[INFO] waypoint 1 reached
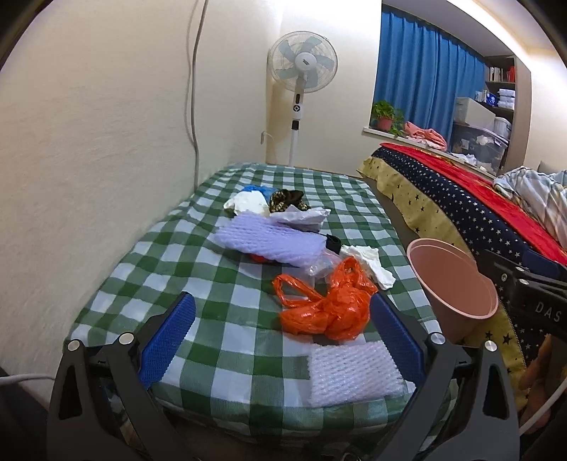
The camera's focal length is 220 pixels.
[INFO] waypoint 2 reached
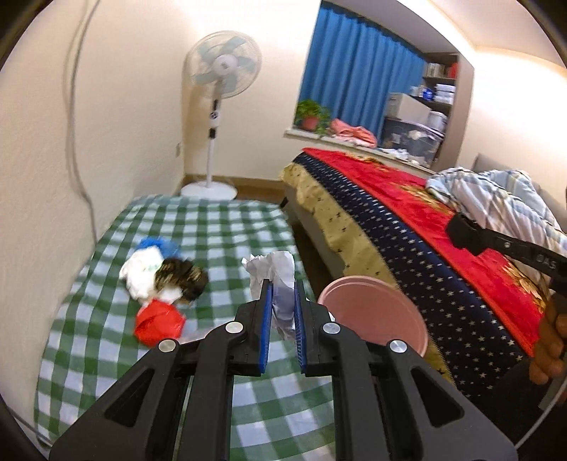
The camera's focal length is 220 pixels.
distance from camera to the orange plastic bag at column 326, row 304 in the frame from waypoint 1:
20.8 cm
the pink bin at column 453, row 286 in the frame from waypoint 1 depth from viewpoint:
41.3 cm
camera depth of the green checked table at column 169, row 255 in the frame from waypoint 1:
27.5 cm
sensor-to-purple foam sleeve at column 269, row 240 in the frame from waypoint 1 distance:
29.2 cm
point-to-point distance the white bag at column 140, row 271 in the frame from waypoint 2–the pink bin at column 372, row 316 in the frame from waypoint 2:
52.3 cm
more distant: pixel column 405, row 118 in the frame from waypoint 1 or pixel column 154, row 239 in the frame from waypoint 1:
pixel column 405, row 118 in the frame from waypoint 1
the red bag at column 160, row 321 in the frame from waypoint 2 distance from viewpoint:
24.9 cm
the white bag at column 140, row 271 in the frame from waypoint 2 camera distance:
31.4 cm
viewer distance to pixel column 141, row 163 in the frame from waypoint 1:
28.2 cm
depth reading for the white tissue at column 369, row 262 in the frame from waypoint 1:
29.5 cm
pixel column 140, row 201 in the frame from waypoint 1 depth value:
29.7 cm
